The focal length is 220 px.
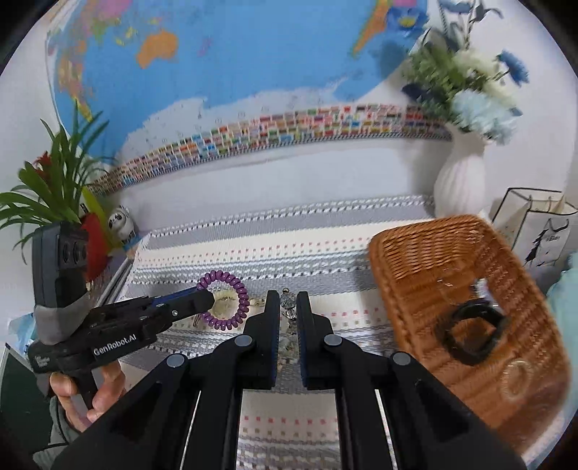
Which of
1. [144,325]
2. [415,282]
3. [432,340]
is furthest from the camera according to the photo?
[415,282]

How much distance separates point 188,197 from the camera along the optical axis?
43.1 cm

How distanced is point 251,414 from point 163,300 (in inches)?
5.70

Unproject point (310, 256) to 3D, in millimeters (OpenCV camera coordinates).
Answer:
(33, 23, 327)

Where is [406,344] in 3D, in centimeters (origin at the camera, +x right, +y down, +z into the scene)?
(9.3, 8.2, 14.3)

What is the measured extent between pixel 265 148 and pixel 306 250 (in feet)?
0.607

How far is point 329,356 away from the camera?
0.075m

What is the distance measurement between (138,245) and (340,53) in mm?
540

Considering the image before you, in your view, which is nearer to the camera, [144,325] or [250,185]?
[144,325]

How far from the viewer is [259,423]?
16.6cm

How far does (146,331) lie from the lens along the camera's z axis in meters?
0.115

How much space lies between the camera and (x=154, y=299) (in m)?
0.176

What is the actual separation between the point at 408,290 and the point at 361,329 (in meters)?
0.074

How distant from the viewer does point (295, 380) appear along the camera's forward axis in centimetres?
19.8

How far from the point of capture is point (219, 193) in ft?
1.377

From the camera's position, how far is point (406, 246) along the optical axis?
24.0 cm

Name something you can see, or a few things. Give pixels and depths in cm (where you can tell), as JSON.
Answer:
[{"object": "paper gift bag", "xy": [535, 224]}, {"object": "clear beaded bracelet", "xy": [288, 303]}, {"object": "pale ring", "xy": [517, 380]}, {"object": "potted plant", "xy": [54, 195]}, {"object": "black scrunchie", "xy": [470, 334]}, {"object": "basket", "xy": [434, 260], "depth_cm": 24.7}]

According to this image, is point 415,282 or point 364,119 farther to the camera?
point 364,119
